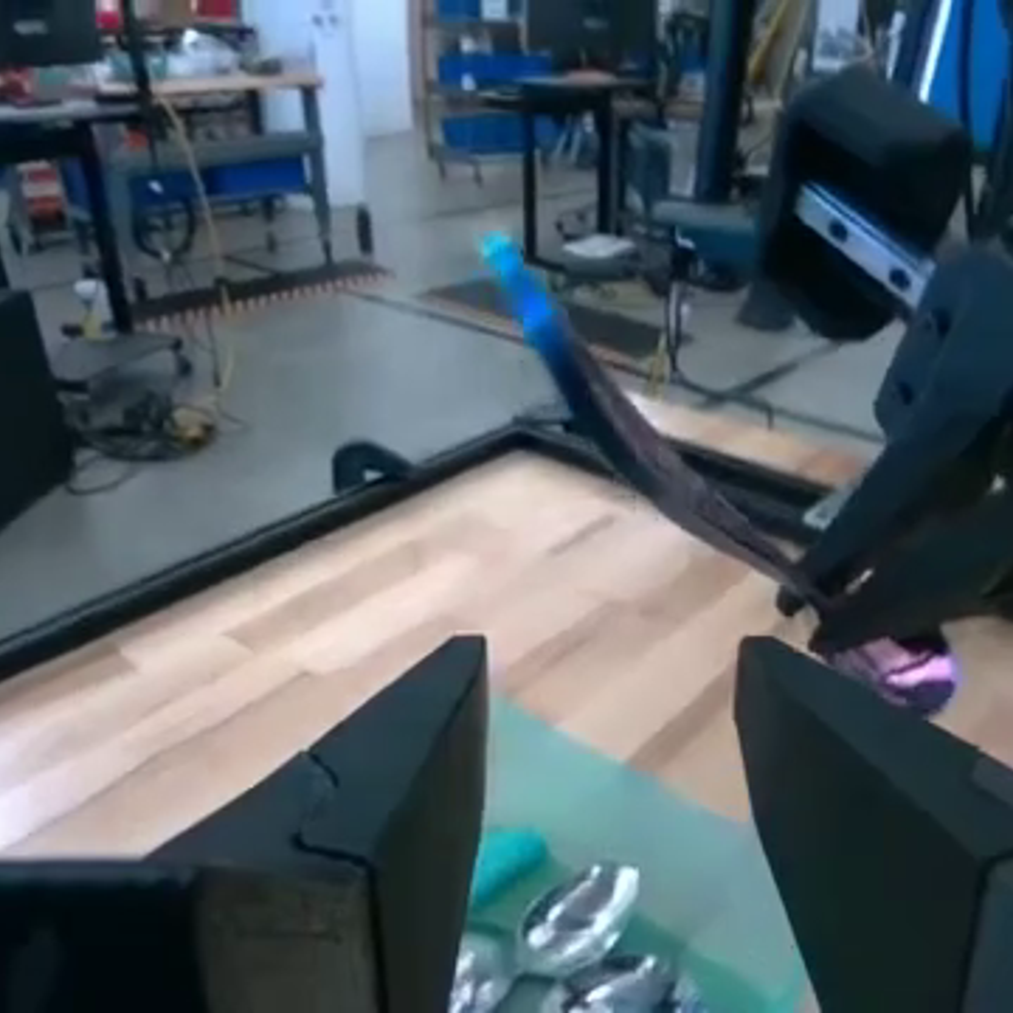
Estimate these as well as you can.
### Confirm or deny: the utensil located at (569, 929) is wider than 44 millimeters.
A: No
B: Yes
A

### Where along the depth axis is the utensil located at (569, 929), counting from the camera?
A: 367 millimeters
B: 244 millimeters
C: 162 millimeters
A

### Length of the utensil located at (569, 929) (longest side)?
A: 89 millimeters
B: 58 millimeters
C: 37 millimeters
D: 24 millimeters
B

